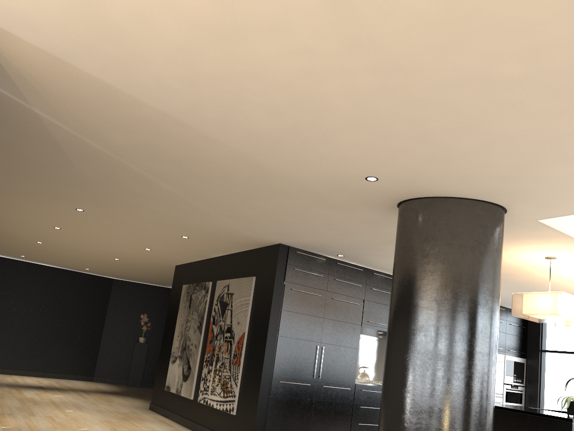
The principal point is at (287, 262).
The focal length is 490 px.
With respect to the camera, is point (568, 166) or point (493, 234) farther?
point (493, 234)

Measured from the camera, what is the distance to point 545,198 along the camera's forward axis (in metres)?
3.87

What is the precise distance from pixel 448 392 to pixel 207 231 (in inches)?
149

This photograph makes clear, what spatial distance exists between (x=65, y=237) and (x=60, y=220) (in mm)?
1295

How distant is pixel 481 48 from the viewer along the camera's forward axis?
2234 mm

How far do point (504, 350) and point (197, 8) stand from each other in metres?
8.66

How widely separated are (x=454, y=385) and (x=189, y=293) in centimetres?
574

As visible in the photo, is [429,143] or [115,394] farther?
[115,394]

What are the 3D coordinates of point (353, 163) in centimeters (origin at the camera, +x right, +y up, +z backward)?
(50, 74, -368)

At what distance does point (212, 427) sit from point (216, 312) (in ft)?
5.49

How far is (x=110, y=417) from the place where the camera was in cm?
772

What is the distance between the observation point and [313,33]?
2289 mm

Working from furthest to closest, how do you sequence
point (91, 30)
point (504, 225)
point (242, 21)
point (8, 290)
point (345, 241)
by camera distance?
point (8, 290) → point (345, 241) → point (504, 225) → point (91, 30) → point (242, 21)

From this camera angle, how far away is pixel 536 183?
11.8 ft

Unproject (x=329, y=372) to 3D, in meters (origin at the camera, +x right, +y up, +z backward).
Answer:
(0.59, -1.51, -6.83)

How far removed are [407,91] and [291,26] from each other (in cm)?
75

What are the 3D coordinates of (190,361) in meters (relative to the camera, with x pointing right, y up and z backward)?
(-1.57, -1.60, -8.04)

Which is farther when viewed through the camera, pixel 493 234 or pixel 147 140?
pixel 493 234

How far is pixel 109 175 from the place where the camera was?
15.5ft

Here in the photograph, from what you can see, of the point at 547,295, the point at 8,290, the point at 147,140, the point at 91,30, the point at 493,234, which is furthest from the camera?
the point at 8,290

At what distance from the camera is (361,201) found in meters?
4.49

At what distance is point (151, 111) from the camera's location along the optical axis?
130 inches

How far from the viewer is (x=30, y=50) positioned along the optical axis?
2.75 metres
